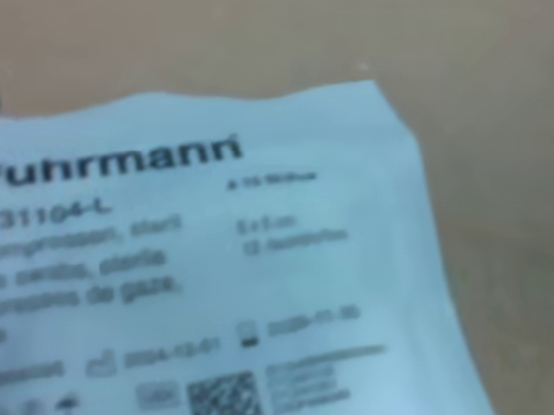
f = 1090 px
Please tell me the depth of the point at [521, 330] as seen from the camera.
16.9 cm
What's the camera-distance offset of the point at [27, 70] beyond the point at [292, 263]?
4.8 cm
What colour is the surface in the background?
The surface in the background is brown.
Is the white packet at [212, 398] more than 30 cm from where the picture was taken?
no
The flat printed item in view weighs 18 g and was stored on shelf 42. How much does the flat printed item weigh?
It weighs 18 g.
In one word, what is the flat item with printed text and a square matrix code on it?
Packet
From the point at [521, 330], how far is the white packet at [212, 398]?
5.8 cm
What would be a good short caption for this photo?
Blurry gauze packet on a brown surface
